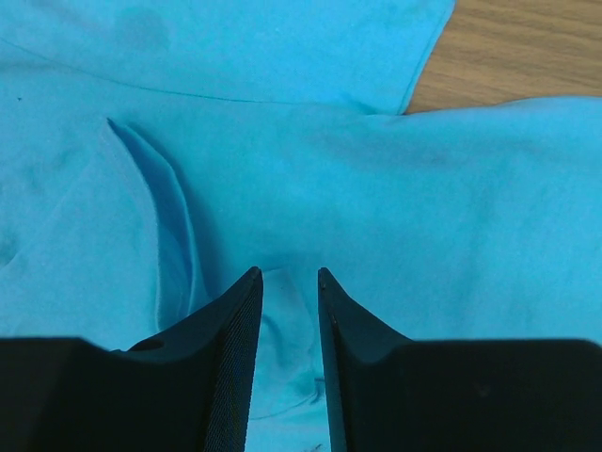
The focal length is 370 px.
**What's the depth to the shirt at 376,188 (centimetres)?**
17.5

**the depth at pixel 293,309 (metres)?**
0.184

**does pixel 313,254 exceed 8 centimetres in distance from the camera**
Yes.

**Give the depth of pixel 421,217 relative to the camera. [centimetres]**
17.6

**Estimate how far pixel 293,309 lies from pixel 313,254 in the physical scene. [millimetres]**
29

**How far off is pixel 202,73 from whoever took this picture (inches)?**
6.7

